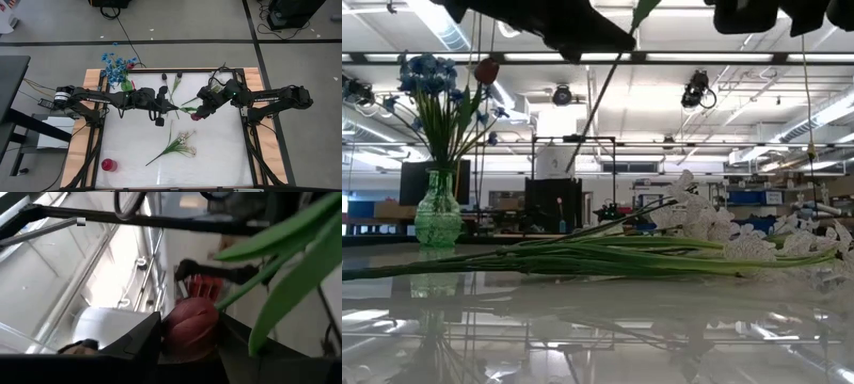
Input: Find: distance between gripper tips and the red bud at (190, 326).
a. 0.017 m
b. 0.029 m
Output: a. 0.017 m
